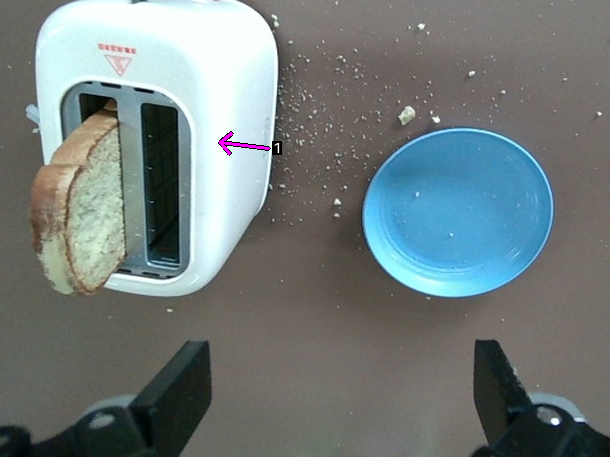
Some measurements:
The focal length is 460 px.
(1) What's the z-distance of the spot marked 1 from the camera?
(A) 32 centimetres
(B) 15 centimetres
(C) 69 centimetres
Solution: A
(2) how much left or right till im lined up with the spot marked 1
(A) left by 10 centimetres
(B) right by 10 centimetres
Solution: A
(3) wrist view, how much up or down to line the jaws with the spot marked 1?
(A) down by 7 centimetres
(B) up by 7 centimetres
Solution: B
